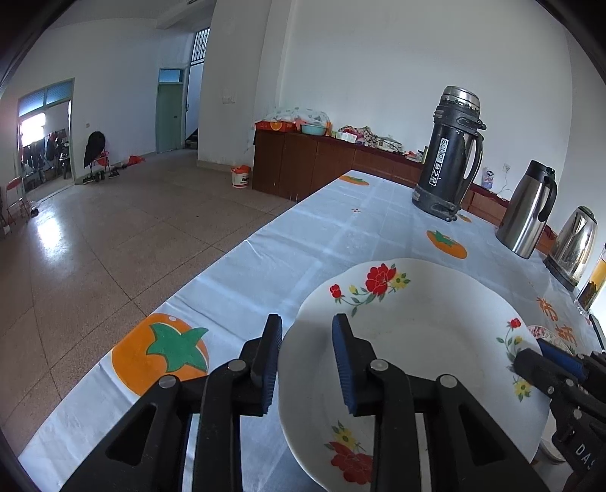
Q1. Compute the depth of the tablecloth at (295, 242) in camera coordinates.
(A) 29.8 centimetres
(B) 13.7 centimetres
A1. (A)

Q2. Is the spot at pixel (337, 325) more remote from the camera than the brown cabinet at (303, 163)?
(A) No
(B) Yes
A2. (A)

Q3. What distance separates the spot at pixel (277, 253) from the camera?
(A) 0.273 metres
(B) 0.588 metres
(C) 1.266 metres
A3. (A)

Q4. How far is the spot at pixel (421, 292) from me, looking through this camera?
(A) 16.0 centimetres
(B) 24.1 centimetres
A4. (A)

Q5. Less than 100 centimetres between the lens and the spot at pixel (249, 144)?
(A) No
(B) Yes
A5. (A)

